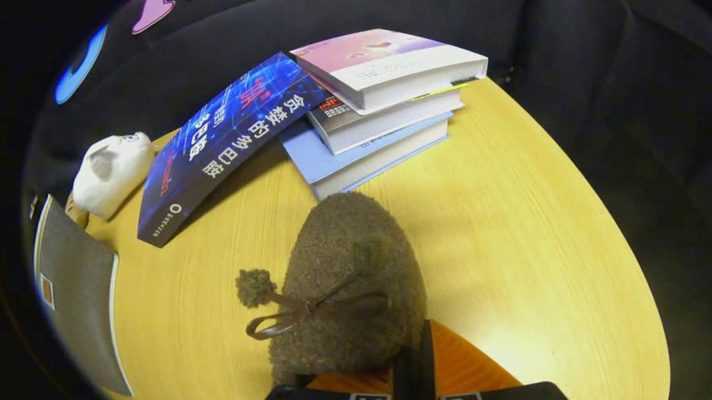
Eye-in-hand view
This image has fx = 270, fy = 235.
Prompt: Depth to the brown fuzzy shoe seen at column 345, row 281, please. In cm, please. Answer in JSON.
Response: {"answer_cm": 13}

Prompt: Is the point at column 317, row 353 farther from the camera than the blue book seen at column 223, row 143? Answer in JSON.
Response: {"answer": false}

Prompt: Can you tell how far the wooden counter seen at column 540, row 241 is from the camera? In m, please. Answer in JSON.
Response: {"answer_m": 0.18}

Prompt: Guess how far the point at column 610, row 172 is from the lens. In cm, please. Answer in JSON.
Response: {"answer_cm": 42}

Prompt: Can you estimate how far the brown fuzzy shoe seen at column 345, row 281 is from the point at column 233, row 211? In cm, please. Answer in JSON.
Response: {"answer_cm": 20}

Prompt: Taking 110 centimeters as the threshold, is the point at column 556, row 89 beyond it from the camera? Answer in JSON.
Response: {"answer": false}

